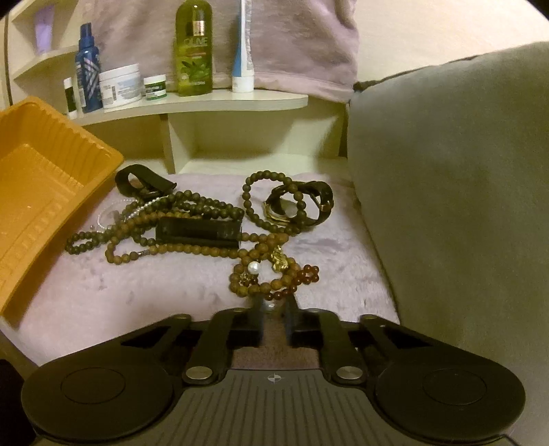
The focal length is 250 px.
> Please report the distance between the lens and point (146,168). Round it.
Approx. 26 cm
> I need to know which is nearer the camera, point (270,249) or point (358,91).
Point (270,249)
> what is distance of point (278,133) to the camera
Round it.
Approx. 36 cm
